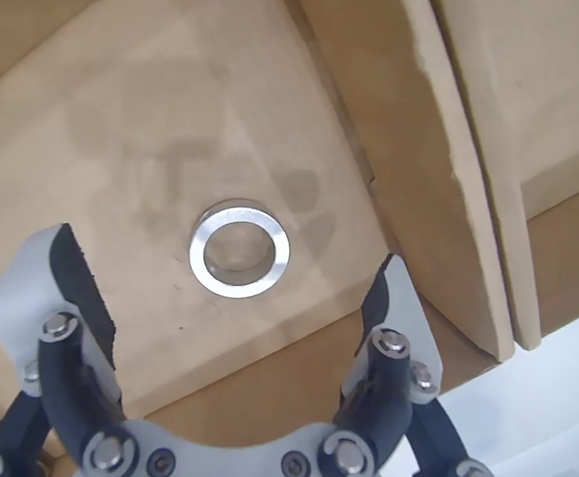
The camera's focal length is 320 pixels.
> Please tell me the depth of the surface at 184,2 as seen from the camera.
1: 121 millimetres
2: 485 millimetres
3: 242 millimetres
1
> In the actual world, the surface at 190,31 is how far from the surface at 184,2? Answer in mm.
11 millimetres
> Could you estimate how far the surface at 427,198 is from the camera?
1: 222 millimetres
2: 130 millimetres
2
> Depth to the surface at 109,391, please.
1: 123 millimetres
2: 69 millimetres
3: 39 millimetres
2
